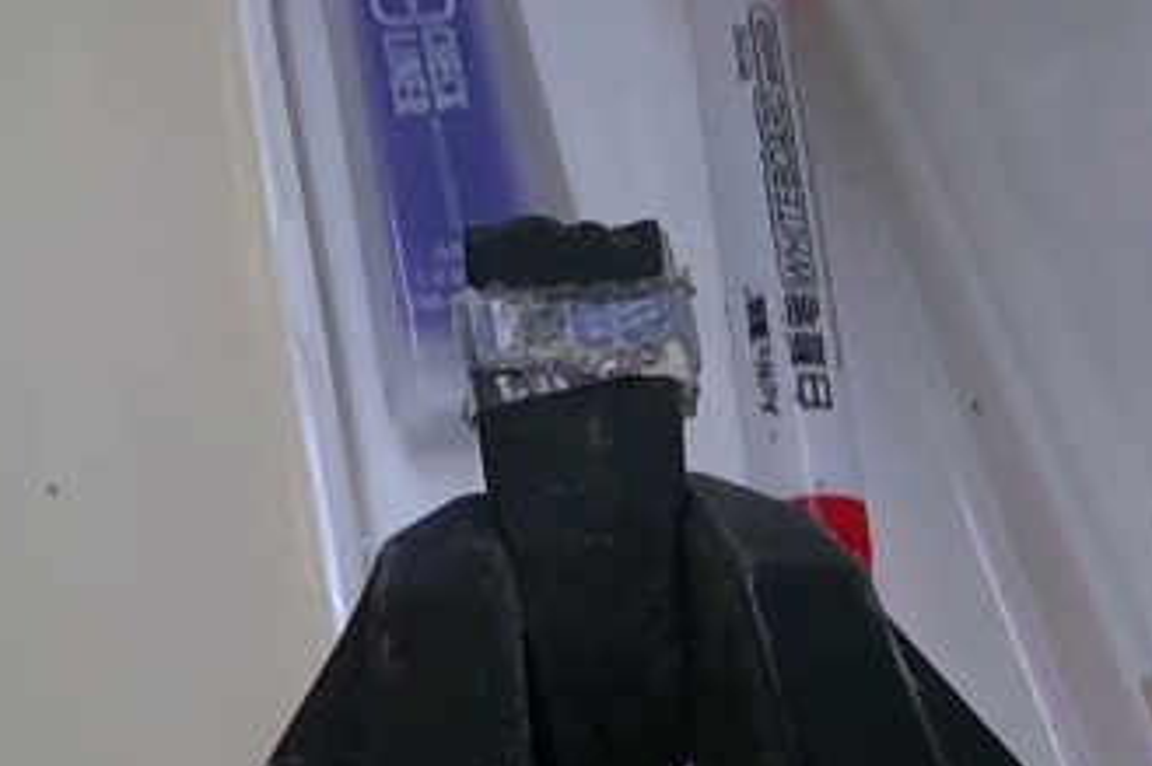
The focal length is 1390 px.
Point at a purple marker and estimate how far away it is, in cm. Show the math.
Position in the image: (446, 124)
Edge pixels: (343, 111), (533, 81)
Size in the image = √((533 − 343)² + (111 − 81)²) = 192 px
Actual size ≈ 2.8 cm
Depth = focal length × actual size / size in the image = 1390 × 2.8 / 192 = 20.3 cm
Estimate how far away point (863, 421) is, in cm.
18.5
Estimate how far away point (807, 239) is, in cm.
18.7
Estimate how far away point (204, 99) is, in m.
0.205
